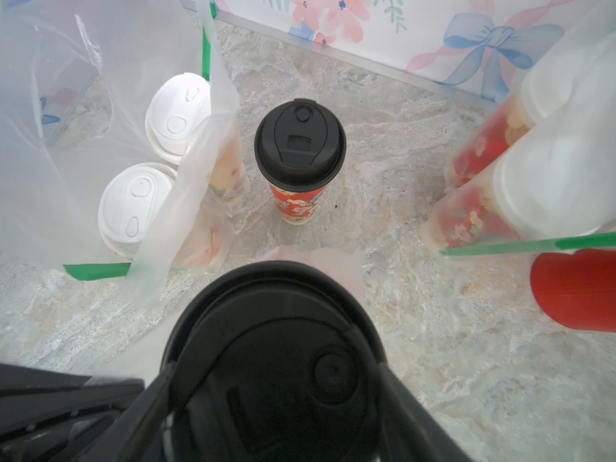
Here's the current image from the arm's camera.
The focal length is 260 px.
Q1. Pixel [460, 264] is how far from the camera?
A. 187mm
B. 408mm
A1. B

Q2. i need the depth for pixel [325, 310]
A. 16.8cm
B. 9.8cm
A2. B

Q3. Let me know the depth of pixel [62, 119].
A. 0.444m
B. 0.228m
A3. A

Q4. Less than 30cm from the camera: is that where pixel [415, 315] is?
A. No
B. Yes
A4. A

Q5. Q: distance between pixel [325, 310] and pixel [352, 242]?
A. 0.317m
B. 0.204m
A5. A

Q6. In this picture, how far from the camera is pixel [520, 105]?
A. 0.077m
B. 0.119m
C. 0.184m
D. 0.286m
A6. D

